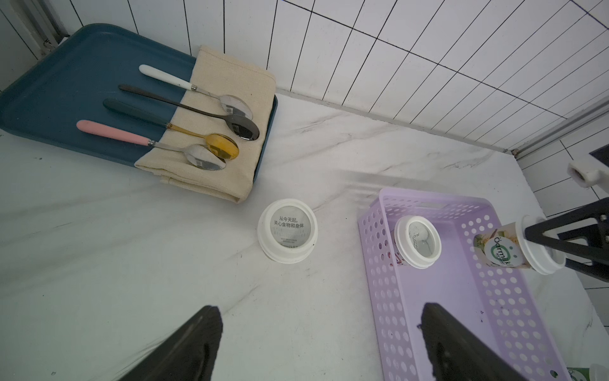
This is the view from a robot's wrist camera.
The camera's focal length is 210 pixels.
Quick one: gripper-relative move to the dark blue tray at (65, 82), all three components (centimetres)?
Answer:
Roughly 34.4 cm left, 8.0 cm up and 26.6 cm forward.
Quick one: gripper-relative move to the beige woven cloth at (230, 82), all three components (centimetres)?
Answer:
Roughly 14.5 cm left, 7.8 cm up and 35.1 cm forward.
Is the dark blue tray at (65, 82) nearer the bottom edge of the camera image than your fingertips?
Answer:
No.
